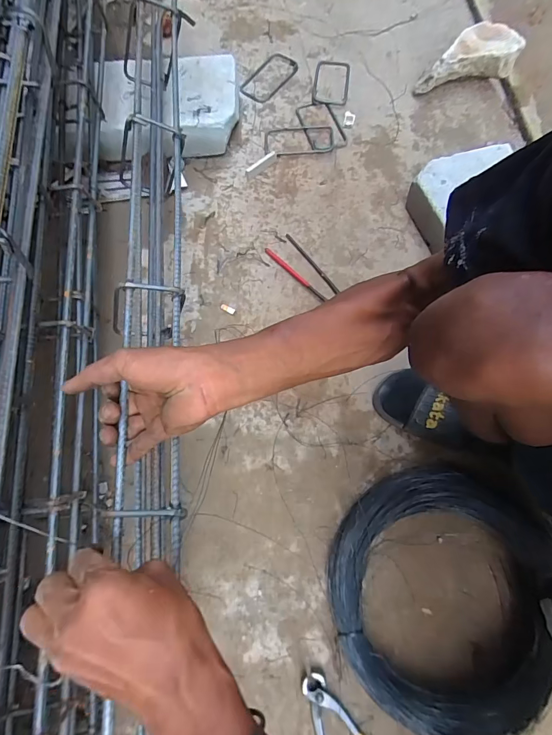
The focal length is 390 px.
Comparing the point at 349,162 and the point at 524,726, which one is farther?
the point at 349,162

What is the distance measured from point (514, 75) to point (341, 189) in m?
0.48

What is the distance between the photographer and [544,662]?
1.561ft

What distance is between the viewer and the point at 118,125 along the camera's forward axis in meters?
0.73

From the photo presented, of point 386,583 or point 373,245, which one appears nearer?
point 386,583

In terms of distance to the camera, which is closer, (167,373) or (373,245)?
(167,373)

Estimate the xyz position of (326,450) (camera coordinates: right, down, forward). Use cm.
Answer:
(8.1, 13.3, 61.9)

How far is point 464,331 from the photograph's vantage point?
0.827 ft

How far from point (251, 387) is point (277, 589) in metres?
0.38

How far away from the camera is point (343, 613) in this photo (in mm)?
521

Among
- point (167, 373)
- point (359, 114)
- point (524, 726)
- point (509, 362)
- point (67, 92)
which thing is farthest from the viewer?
point (359, 114)

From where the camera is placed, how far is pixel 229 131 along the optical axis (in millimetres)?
775

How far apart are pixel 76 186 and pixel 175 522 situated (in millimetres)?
474

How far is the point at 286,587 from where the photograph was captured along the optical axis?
56.1cm

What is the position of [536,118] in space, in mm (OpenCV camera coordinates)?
(544, -521, 810)

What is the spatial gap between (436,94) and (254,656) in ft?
3.61

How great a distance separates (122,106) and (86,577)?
840 mm

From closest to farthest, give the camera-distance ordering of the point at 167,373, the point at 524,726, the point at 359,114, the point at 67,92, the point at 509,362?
the point at 509,362 → the point at 167,373 → the point at 524,726 → the point at 67,92 → the point at 359,114

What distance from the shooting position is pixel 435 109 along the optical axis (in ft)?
2.75

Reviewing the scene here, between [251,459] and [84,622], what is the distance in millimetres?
406

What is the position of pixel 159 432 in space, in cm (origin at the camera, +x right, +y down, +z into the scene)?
(-10.2, 5.7, 34.0)

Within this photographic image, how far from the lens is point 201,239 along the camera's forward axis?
2.450 feet

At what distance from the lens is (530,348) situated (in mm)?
231
